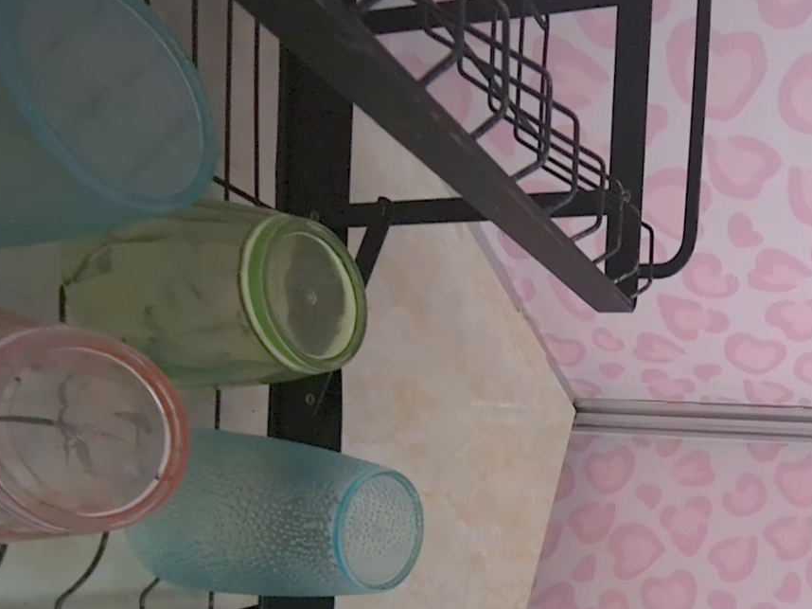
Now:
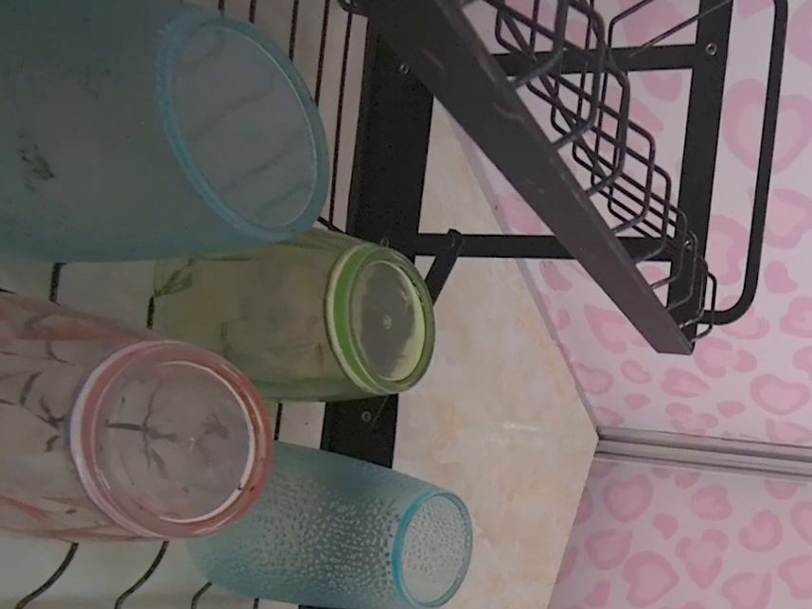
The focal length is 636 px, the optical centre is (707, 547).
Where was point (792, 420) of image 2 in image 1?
[770, 380]
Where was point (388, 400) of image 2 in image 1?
[329, 380]
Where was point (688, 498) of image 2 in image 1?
[670, 466]
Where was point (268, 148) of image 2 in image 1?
[139, 112]
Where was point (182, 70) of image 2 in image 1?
[24, 28]
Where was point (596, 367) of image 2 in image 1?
[567, 337]
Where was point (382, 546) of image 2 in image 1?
[323, 529]
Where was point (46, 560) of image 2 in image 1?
out of view
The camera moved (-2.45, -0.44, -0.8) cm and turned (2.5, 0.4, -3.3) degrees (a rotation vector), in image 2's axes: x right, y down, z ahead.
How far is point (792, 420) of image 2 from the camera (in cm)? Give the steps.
Match in image 1: (770, 380)
Lens distortion: small, but non-square pixels can throw off triangulation
Depth ~ 79.6 cm
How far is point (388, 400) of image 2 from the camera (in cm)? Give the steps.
Match in image 1: (329, 380)
Lens distortion: small, but non-square pixels can throw off triangulation
Depth ~ 37.4 cm
